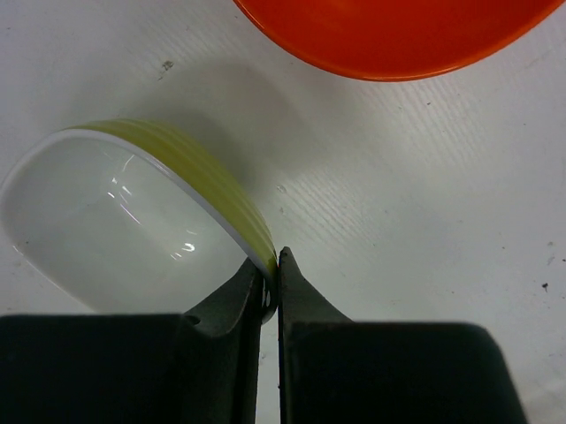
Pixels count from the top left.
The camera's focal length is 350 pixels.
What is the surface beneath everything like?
It is a pale, whitish flat surface with some small dark marks and specks.
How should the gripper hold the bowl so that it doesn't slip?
Pinch the rim firmly but gently
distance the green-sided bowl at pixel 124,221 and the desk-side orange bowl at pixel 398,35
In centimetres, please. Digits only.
14.0
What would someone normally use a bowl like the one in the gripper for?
Holding or serving food
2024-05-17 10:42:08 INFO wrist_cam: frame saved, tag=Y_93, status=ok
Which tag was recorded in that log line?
The tag recorded in the log line is Y_93.
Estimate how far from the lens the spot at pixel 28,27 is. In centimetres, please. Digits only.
14.9
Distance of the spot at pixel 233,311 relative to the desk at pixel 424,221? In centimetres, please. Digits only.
13.8
